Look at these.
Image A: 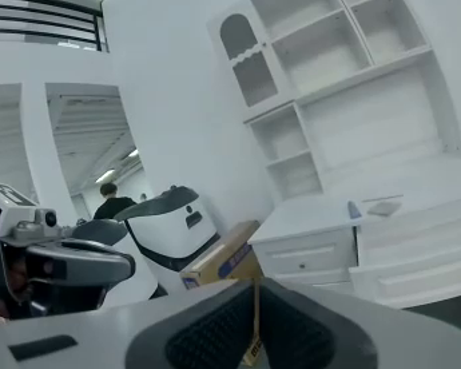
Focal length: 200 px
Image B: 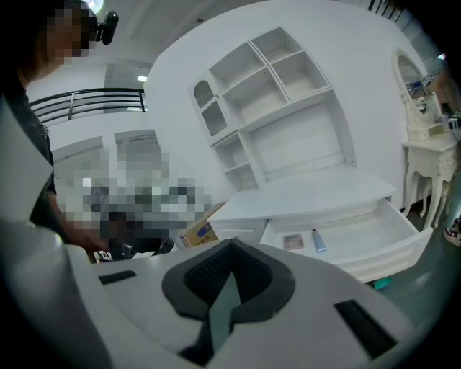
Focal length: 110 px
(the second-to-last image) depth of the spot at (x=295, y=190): 1.24 m
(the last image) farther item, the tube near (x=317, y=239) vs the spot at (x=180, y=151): the spot at (x=180, y=151)
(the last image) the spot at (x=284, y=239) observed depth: 0.45 m
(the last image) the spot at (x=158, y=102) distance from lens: 1.49 m
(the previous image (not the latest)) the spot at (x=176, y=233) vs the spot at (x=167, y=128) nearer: the spot at (x=176, y=233)
